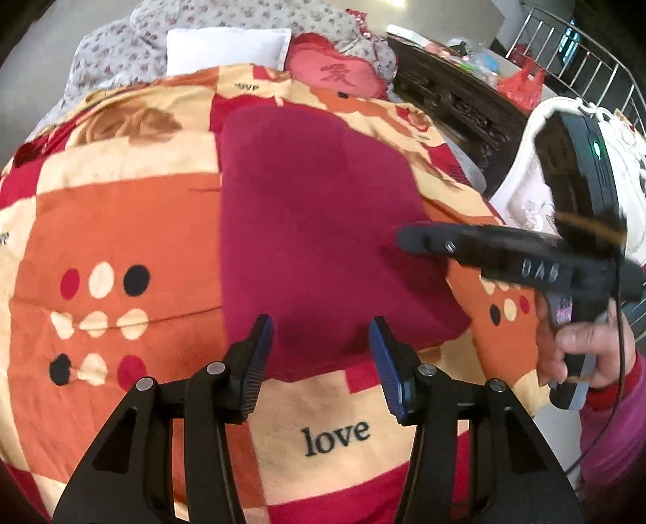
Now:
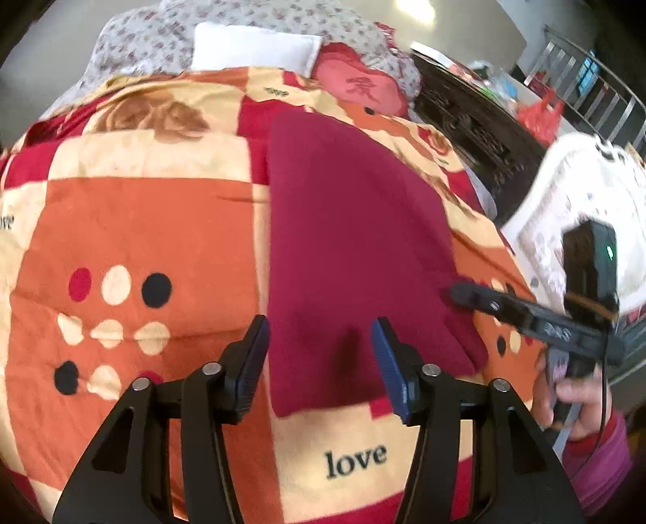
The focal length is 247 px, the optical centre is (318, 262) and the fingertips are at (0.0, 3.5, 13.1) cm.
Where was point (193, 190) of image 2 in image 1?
[167, 186]
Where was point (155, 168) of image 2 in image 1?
[131, 171]
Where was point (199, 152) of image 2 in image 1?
[170, 151]
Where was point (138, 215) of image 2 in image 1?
[118, 215]
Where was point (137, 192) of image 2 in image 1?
[116, 194]
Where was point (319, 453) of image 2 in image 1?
[295, 429]
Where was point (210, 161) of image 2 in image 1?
[181, 158]
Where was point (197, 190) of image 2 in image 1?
[170, 186]
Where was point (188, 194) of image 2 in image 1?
[162, 190]
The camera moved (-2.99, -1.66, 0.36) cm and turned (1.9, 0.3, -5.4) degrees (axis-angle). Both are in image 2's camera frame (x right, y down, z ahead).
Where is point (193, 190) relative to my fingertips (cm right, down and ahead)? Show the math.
Same point in image 1: (167, 186)
Lens distortion: too large to triangulate
Depth ≈ 21.1 cm
Right of the camera ≈ -12.2 cm
Down from the camera ≈ -7.0 cm
From the fingertips = (right, down, depth) - fingertips = (-12.2, -7.0, 21.1) - (0.0, 3.5, 13.1) = (-12.2, -10.5, 8.0) cm
Would closing now pinch that exact spot? no
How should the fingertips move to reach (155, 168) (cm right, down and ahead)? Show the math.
Same point in image 1: (131, 171)
Lens distortion: too large to triangulate
Depth ≈ 19.7 cm
Right of the camera ≈ -16.6 cm
Down from the camera ≈ -9.5 cm
From the fingertips = (right, down, depth) - fingertips = (-16.6, -9.5, 19.7) - (0.0, 3.5, 13.1) = (-16.6, -13.0, 6.6) cm
Would closing now pinch that exact spot? no
